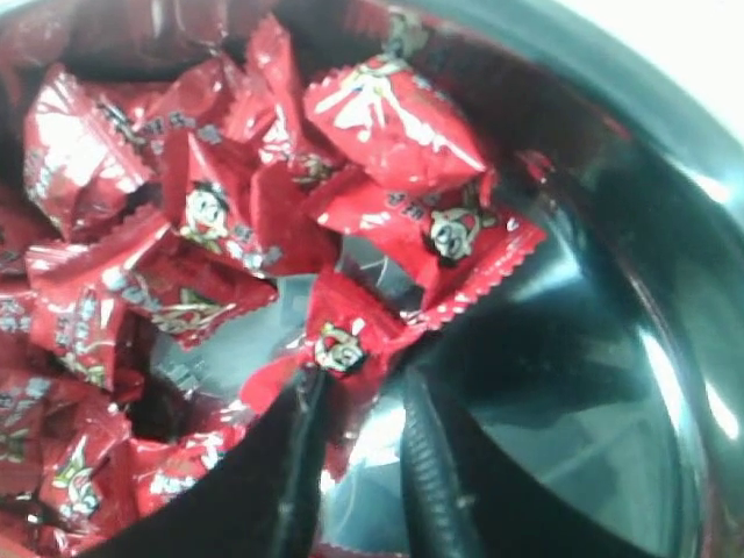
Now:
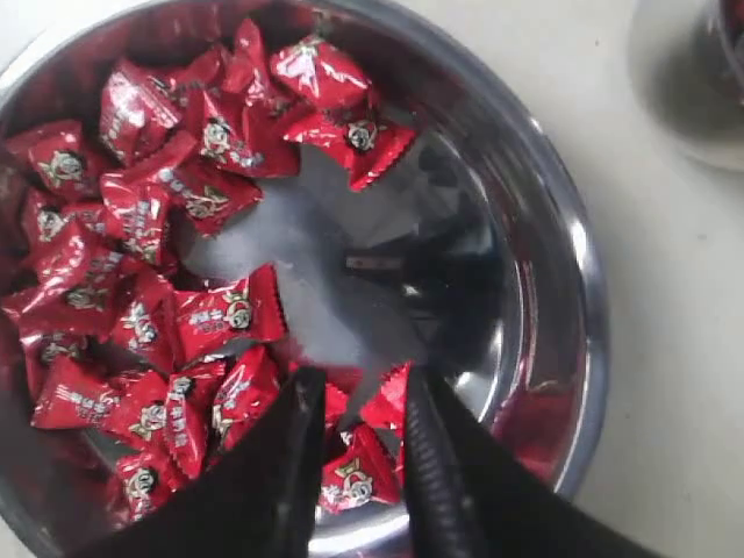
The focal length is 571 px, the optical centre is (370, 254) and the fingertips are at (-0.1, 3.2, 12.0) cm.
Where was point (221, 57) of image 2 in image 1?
[224, 75]
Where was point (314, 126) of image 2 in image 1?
[372, 209]
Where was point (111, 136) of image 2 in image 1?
[38, 193]
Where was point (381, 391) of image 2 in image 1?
out of view
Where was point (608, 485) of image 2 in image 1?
out of view
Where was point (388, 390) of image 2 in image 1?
out of view
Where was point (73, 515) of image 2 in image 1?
out of view
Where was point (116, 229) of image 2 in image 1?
[48, 335]
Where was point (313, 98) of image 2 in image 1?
[376, 169]
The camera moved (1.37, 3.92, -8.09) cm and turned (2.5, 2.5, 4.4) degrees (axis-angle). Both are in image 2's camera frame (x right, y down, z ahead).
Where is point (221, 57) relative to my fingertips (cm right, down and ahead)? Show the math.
Match in image 1: (224, 75)
Lens distortion: small
Corrected for the turn = (224, 75) rotated by (-2.5, -2.5, -4.4) degrees = (187, 113)
Shift in y = 113 - 57 = 56 px
Pixels from centre = 113 - 254 = -141 px
Depth = (focal length · move down - pixels from centre · move ahead) / shift = (571 · 3.92 - (-141) · (-8.09)) / 56 = (2238.32 - 1140.69) / 56 = 1097.63 / 56 = 19.6 cm
Right of the camera = (x - centre x) · depth / focal length = (221 - 370) · 19.6 / 571 = -5.1 cm
Down from the camera = (y - centre y) · depth / focal length = (57 - 254) · 19.6 / 571 = -6.8 cm
Offset = (right, down, depth) - fingertips = (-5.1, -6.8, 19.6) - (-0.1, 3.2, 12.0) = (-5.0, -10.0, 7.6) cm
Between the fingers? no
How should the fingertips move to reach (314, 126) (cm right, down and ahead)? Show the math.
Match in image 1: (372, 209)
Lens distortion: small
Corrected for the turn = (372, 209) rotated by (-2.5, -2.5, -4.4) degrees = (345, 235)
Shift in y = 235 - 126 = 109 px
Pixels from centre = 235 - 254 = -19 px
Depth = (focal length · move down - pixels from centre · move ahead) / shift = (571 · 3.92 - (-19) · (-8.09)) / 109 = (2238.32 - 153.71) / 109 = 2084.61 / 109 = 19.1 cm
Right of the camera = (x - centre x) · depth / focal length = (314 - 370) · 19.1 / 571 = -1.9 cm
Down from the camera = (y - centre y) · depth / focal length = (126 - 254) · 19.1 / 571 = -4.3 cm
Offset = (right, down, depth) - fingertips = (-1.9, -4.3, 19.1) - (-0.1, 3.2, 12.0) = (-1.8, -7.5, 7.1) cm
Between the fingers? no
